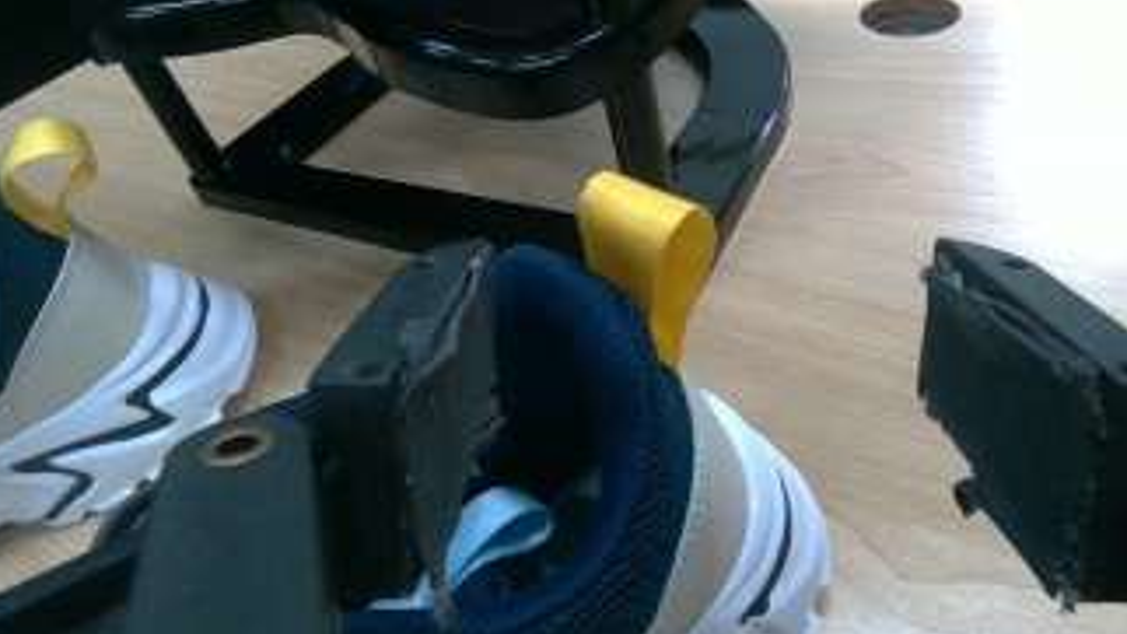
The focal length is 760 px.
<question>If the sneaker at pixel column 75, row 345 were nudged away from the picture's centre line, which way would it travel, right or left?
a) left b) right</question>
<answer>a</answer>
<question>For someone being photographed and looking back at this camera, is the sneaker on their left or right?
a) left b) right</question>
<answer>b</answer>
